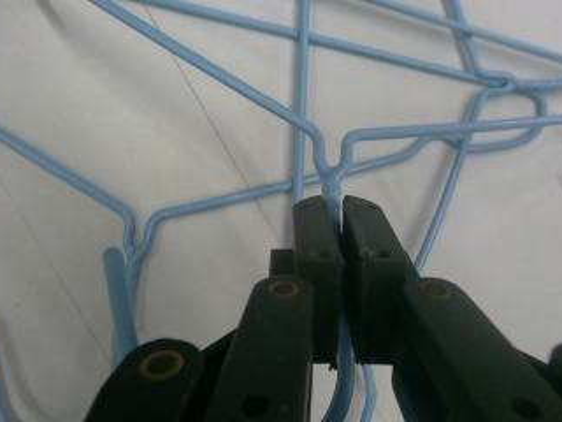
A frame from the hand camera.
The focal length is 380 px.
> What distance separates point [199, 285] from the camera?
~7.0 inches
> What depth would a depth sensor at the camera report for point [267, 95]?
~7.4 inches
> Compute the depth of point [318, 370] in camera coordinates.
~7.3 inches
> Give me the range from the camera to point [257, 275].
~7.2 inches
